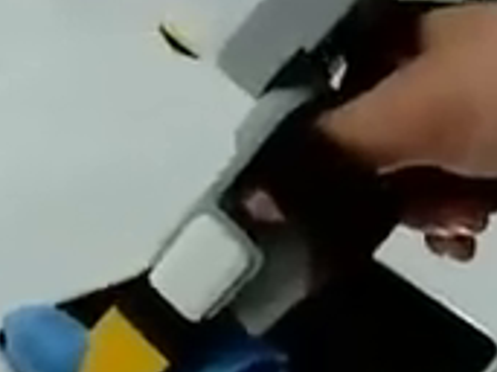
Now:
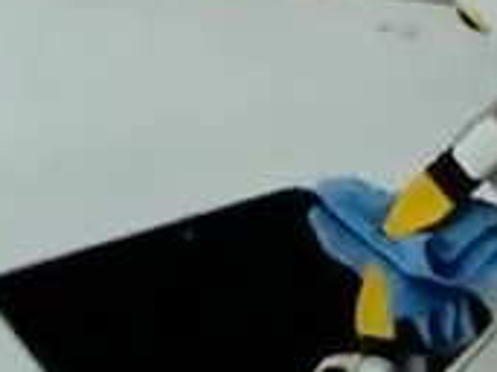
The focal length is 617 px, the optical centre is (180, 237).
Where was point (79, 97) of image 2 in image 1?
[82, 123]
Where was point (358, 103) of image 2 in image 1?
hidden
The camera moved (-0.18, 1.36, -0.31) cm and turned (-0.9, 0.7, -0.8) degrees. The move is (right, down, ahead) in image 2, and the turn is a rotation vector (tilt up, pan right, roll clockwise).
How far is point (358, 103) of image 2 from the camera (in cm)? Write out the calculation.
Match in image 1: hidden, so can't triangulate
Estimated depth ≈ 64.7 cm
